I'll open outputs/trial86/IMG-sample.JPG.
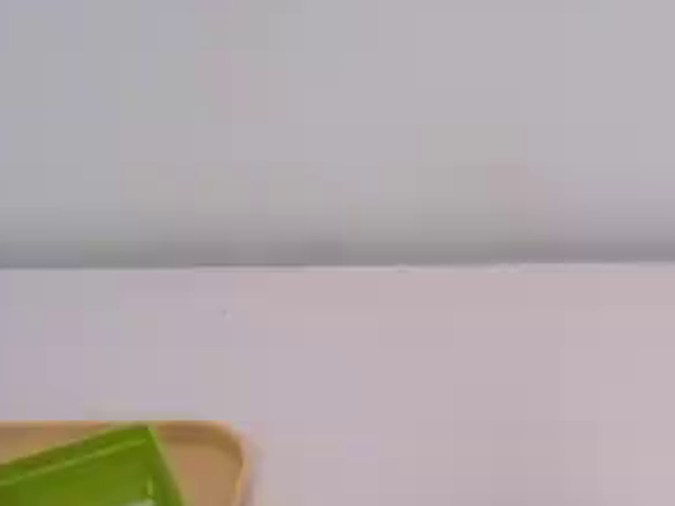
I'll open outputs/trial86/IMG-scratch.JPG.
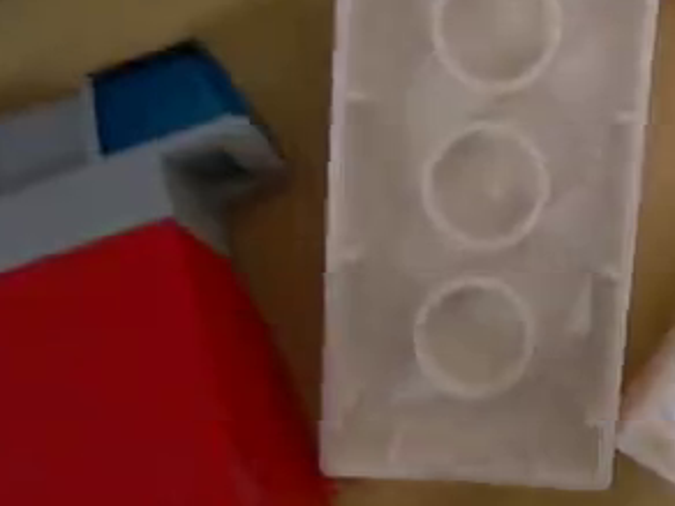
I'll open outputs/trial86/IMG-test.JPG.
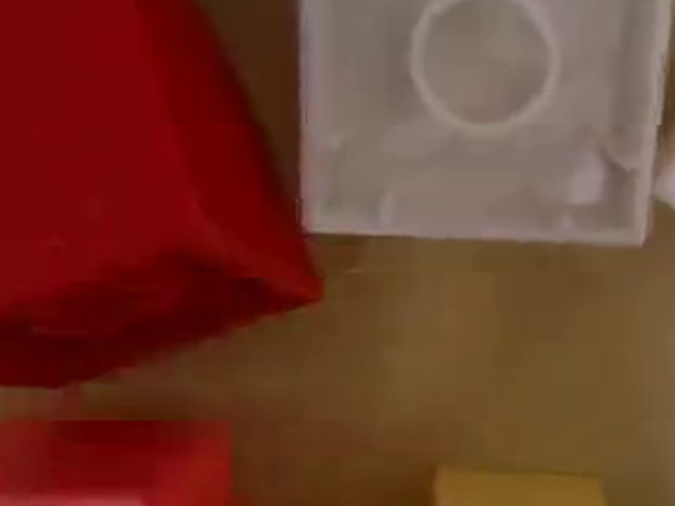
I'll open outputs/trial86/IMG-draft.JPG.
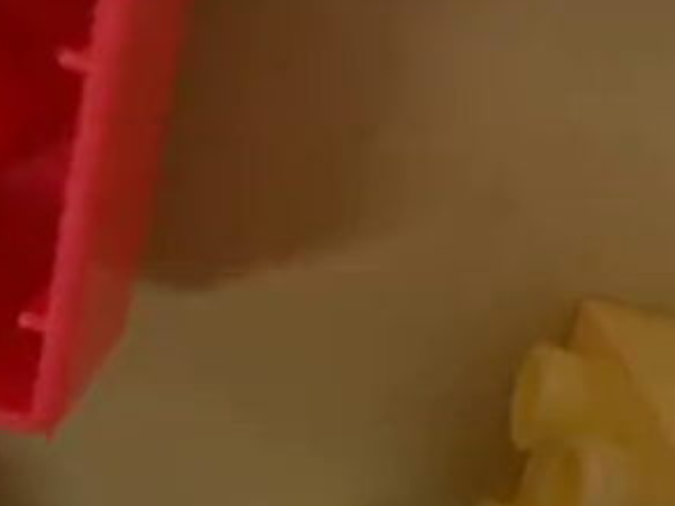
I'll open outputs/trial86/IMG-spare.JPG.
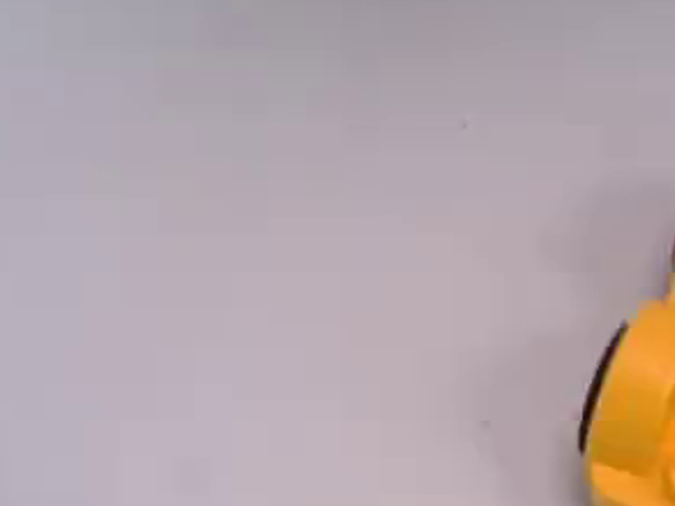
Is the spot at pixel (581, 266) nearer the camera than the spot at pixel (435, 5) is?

yes

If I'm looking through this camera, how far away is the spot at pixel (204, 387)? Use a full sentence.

The estimated depth of the spot at pixel (204, 387) from the camera is 199 millimetres.

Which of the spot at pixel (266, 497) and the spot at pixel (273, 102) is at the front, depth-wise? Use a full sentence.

Looking at the spot at pixel (266, 497) and the spot at pixel (273, 102), what sits nearer the lens is the spot at pixel (266, 497).

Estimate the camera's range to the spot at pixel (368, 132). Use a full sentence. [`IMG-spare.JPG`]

From where the picture was taken, the spot at pixel (368, 132) is about 243 millimetres away.

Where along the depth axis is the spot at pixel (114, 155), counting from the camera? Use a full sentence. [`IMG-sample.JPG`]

The spot at pixel (114, 155) has a depth from the camera of 595 millimetres.

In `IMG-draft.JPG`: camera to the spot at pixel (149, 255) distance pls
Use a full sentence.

The camera's distance to the spot at pixel (149, 255) comes out to 81 millimetres.

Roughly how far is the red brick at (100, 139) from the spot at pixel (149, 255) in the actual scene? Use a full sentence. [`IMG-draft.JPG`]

The direct distance between the red brick at (100, 139) and the spot at pixel (149, 255) works out to 26 millimetres.

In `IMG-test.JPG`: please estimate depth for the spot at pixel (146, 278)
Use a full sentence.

In camera coordinates, the spot at pixel (146, 278) has a depth of 74 millimetres.

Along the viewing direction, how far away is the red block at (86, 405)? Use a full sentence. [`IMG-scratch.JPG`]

From the lens, the red block at (86, 405) is about 87 millimetres away.

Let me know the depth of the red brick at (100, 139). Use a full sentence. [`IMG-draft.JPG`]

The red brick at (100, 139) appears at a camera distance of 56 millimetres.

